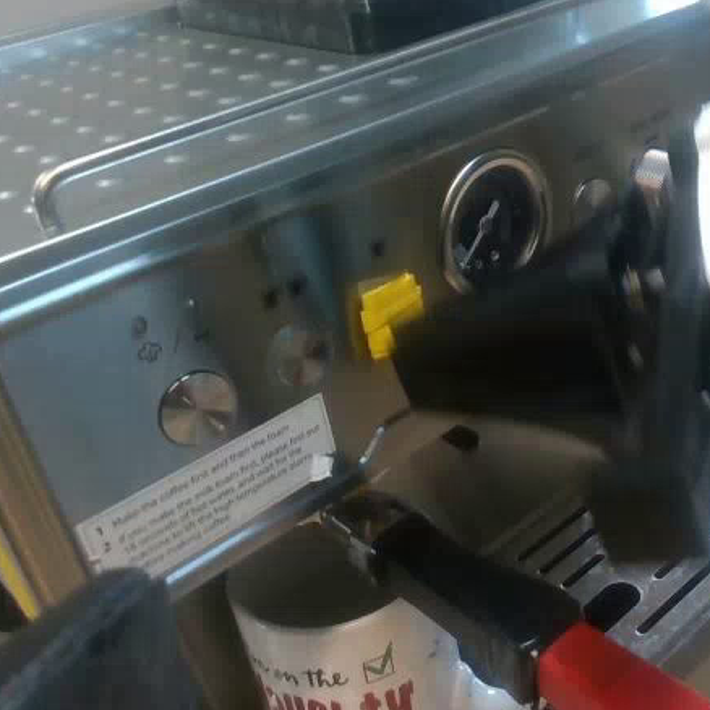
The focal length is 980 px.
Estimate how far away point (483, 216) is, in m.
0.29
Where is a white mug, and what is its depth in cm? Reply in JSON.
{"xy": [334, 697], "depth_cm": 35.9}
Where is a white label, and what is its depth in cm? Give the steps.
Pixel: (213, 495)
Endpoints: (94, 563), (330, 435)
Apparent size = sqrt((330 - 94)^2 + (563 - 435)^2) = 268 px
Actual size: about 6.7 cm
Depth = focal length * actual size / apparent size = 980 * 6.7 / 268 = 24.5 cm
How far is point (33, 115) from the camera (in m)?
0.30
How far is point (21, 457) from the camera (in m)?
0.21
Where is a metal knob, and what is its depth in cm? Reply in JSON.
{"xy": [198, 406], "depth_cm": 23.7}
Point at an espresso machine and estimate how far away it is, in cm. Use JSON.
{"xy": [164, 307], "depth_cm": 22.2}
